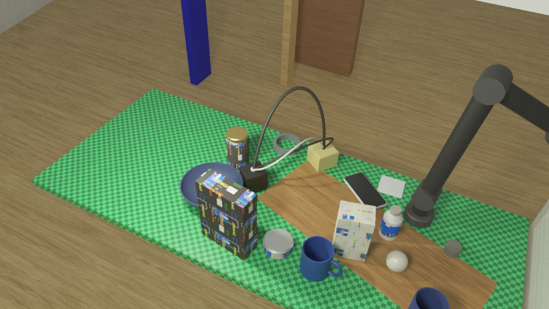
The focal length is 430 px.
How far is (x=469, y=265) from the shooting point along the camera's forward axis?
1178 mm

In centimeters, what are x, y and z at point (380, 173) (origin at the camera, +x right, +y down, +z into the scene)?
(35.4, 6.5, 143.5)

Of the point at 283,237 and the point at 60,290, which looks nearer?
the point at 283,237

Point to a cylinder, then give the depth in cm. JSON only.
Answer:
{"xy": [452, 248], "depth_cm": 118.4}

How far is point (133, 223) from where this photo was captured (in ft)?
4.10

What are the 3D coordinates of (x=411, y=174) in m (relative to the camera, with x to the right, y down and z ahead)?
(0.859, 0.125, 2.684)

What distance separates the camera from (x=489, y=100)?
935mm

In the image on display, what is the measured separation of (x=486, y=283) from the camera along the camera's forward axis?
44.84 inches

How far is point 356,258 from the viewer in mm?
1173

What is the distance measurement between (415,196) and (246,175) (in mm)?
495

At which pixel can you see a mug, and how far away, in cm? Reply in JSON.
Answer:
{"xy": [318, 253], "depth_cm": 117.4}

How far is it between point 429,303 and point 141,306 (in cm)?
140.6

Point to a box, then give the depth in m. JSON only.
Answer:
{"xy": [353, 230], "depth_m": 1.100}

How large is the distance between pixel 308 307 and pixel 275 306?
98.8cm

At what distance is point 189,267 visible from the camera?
214.2 centimetres

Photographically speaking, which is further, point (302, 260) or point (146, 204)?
point (146, 204)

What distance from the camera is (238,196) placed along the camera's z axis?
1.05 m

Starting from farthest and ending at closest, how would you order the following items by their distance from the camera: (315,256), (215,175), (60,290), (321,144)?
(60,290) > (321,144) > (315,256) > (215,175)

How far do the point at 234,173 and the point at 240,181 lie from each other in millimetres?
40

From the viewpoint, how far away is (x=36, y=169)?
2.61 meters
